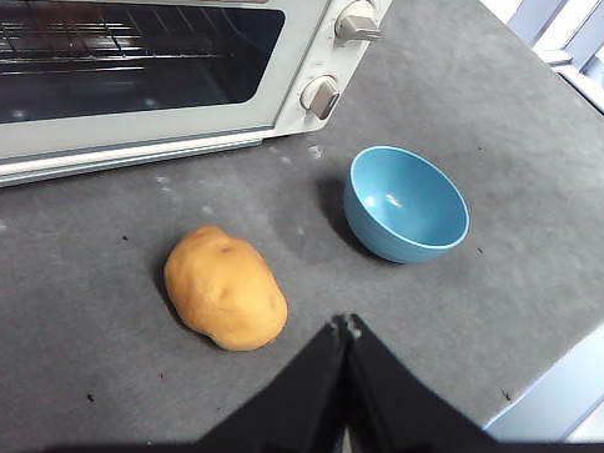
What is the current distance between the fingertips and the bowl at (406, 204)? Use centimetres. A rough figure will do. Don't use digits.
forty-four centimetres
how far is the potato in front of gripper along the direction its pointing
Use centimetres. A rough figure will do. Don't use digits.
twenty-two centimetres
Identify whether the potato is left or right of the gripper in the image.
left
